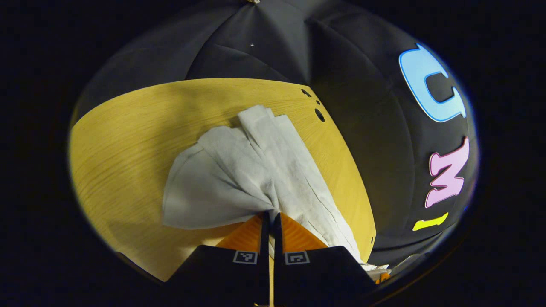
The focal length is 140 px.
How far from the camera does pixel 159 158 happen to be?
0.281ft

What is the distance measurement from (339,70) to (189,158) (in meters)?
0.550

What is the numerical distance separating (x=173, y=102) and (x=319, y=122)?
384mm

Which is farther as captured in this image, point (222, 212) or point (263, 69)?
point (263, 69)

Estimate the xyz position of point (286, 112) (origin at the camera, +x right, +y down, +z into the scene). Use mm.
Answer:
(30, -103, 270)

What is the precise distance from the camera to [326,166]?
0.304 metres

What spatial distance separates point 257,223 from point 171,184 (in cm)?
8.5

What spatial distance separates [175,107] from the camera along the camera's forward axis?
0.357 feet

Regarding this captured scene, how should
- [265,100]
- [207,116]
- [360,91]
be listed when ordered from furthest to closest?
[360,91] → [265,100] → [207,116]

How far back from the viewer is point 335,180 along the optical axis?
1.028ft

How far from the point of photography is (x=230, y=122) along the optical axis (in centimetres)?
15.6

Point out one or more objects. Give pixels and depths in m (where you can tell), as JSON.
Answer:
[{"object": "trousers", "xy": [256, 171], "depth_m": 0.151}, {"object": "bench", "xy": [128, 140]}]

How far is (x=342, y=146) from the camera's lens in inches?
18.63

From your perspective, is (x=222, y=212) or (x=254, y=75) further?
(x=254, y=75)

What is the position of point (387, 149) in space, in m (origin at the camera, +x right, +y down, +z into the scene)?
(0.415, -0.030, 0.364)

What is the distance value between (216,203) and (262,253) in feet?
0.222

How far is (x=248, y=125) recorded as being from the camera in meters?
0.169

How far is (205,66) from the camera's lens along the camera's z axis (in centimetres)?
35.2
